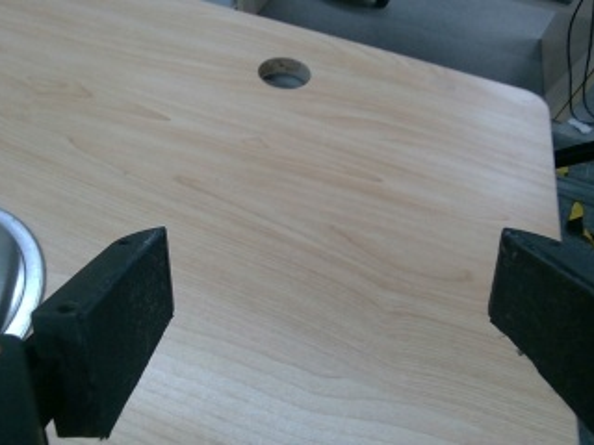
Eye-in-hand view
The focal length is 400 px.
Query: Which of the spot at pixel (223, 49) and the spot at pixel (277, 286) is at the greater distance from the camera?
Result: The spot at pixel (223, 49)
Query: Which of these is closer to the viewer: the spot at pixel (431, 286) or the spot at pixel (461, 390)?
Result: The spot at pixel (461, 390)
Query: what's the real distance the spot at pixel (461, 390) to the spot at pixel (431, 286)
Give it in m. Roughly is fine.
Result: 0.06 meters
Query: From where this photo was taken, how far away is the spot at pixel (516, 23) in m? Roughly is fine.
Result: 1.81 meters
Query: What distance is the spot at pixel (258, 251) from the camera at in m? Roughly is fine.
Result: 0.26 meters
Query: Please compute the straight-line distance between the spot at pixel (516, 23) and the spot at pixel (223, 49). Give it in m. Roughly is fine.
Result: 1.91 meters
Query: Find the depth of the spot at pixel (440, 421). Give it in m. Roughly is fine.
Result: 0.21 meters
